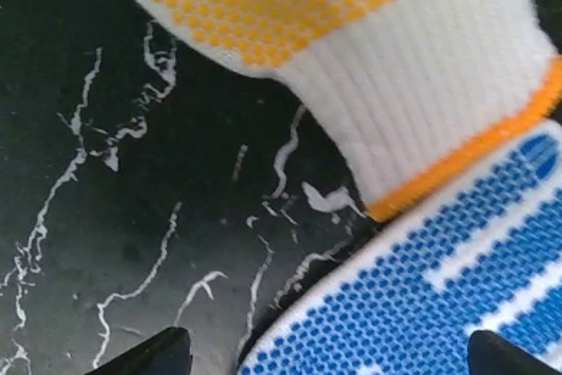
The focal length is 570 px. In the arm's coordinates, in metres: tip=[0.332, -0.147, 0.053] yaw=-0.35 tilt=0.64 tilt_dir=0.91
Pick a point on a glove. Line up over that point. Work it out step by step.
Glove: pixel (401, 30)
Spot straight below the gripper: (304, 301)
Offset right in the image ≈ 0.030 m
Offset up in the image ≈ 0.082 m
Image right, in the arm's axes = (cos(yaw), sin(yaw)) = (cos(-0.35), sin(-0.35)) = (0.939, -0.343)
Image up, in the arm's axes = (-sin(yaw), cos(yaw)) = (0.343, 0.939)
Move = offset right × image right + offset up × image up = 0.030 × (0.939, -0.343) + 0.082 × (0.343, 0.939) = (0.056, 0.067) m
New position = tip + move = (0.332, -0.147) + (0.056, 0.067) = (0.388, -0.080) m
Distance to move = √(0.056² + 0.067²) = 0.087 m
Lined up before the move (within 0.02 m)? 0.087 ≥ 0.02, so no
